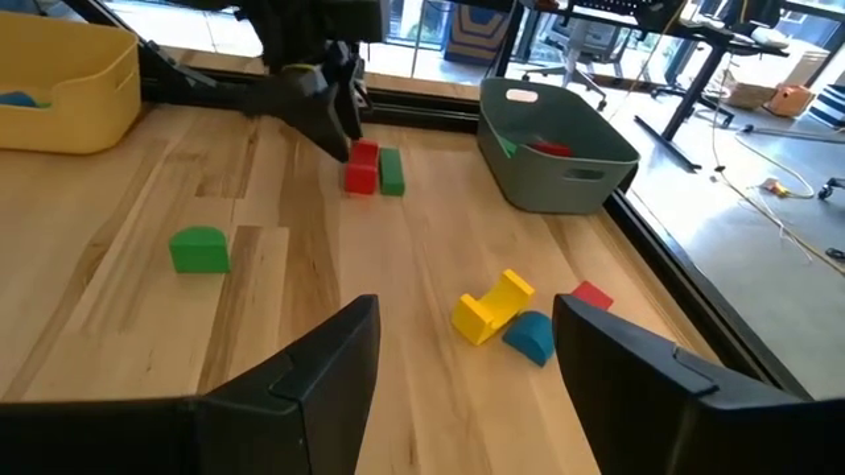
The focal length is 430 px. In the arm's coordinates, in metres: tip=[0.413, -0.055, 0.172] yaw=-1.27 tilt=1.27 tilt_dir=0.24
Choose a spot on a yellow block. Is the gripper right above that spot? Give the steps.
Yellow block: at (482, 316)
Spot straight below the gripper: below the picture
Error right in the picture ≈ 0.056 m
Error up in the picture ≈ 0.138 m
Picture right, in the arm's axes = (cos(yaw), sin(yaw)) = (cos(-1.27), sin(-1.27)) = (0.296, -0.955)
Picture up, in the arm's axes = (-sin(yaw), cos(yaw)) = (0.955, 0.296)
Move = error right × picture right + error up × picture up = 0.056 × (0.296, -0.955) + 0.138 × (0.955, 0.296) = (0.148, -0.013) m
New position = tip + move = (0.413, -0.055) + (0.148, -0.013) = (0.561, -0.068) m
Length of the move = √(0.148² + (-0.013)²) = 0.149 m
Lined up (within 0.02 m)? 0.149 ≥ 0.02, so no
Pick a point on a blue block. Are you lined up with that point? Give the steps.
Blue block: at (530, 337)
Spot straight below the gripper: below the picture
Error right in the picture ≈ 0.096 m
Error up in the picture ≈ 0.134 m
Picture right, in the arm's axes = (cos(yaw), sin(yaw)) = (cos(-1.27), sin(-1.27)) = (0.296, -0.955)
Picture up, in the arm's axes = (-sin(yaw), cos(yaw)) = (0.955, 0.296)
Move = error right × picture right + error up × picture up = 0.096 × (0.296, -0.955) + 0.134 × (0.955, 0.296) = (0.156, -0.052) m
New position = tip + move = (0.413, -0.055) + (0.156, -0.052) = (0.569, -0.107) m
Length of the move = √(0.156² + (-0.052)²) = 0.164 m
Lined up (within 0.02 m)? 0.164 ≥ 0.02, so no
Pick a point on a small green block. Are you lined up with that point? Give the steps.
Small green block: at (198, 243)
Spot straight below the gripper: below the picture
Error right in the picture ≈ -0.153 m
Error up in the picture ≈ 0.167 m
Picture right, in the arm's axes = (cos(yaw), sin(yaw)) = (cos(-1.27), sin(-1.27)) = (0.296, -0.955)
Picture up, in the arm's axes = (-sin(yaw), cos(yaw)) = (0.955, 0.296)
Move = error right × picture right + error up × picture up = -0.153 × (0.296, -0.955) + 0.167 × (0.955, 0.296) = (0.114, 0.196) m
New position = tip + move = (0.413, -0.055) + (0.114, 0.196) = (0.527, 0.141) m
Length of the move = √(0.114² + 0.196²) = 0.227 m
Lined up (within 0.02 m)? 0.227 ≥ 0.02, so no
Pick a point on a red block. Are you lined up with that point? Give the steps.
Red block: at (362, 176)
Spot straight below the gripper: below the picture
Error right in the picture ≈ -0.052 m
Error up in the picture ≈ 0.306 m
Picture right, in the arm's axes = (cos(yaw), sin(yaw)) = (cos(-1.27), sin(-1.27)) = (0.296, -0.955)
Picture up, in the arm's axes = (-sin(yaw), cos(yaw)) = (0.955, 0.296)
Move = error right × picture right + error up × picture up = -0.052 × (0.296, -0.955) + 0.306 × (0.955, 0.296) = (0.277, 0.140) m
New position = tip + move = (0.413, -0.055) + (0.277, 0.140) = (0.690, 0.085) m
Length of the move = √(0.277² + 0.140²) = 0.310 m
Lined up (within 0.02 m)? 0.310 ≥ 0.02, so no
